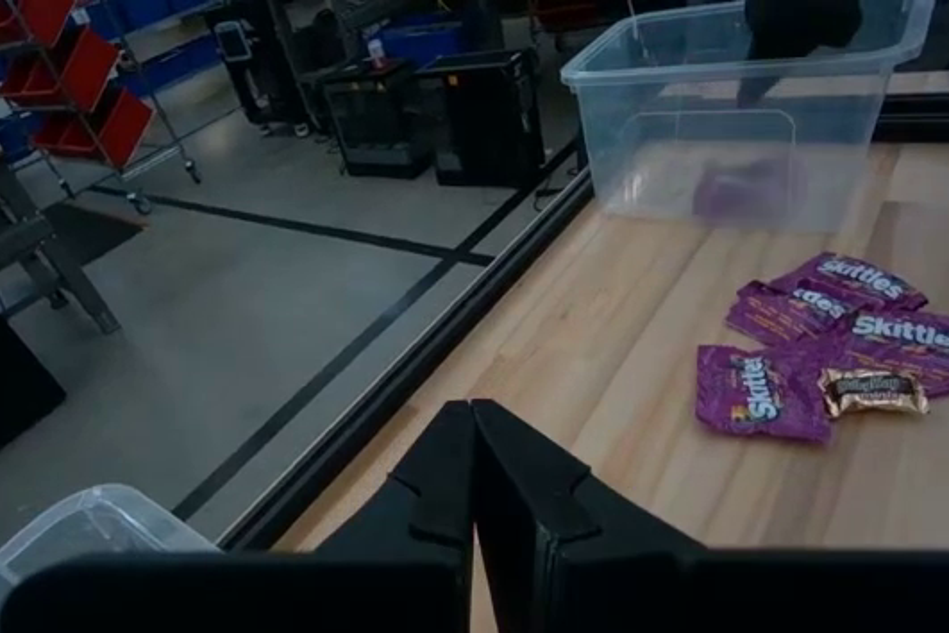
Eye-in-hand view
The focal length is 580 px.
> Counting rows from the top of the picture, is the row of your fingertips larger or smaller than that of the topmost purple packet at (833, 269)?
larger
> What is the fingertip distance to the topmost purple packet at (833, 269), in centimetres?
44.4
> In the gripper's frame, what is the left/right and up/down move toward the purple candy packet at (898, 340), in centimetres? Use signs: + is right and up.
29.9, -7.7
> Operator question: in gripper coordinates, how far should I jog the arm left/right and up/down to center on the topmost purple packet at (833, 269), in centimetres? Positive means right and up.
30.4, -5.0
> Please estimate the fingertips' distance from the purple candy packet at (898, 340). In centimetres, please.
39.4
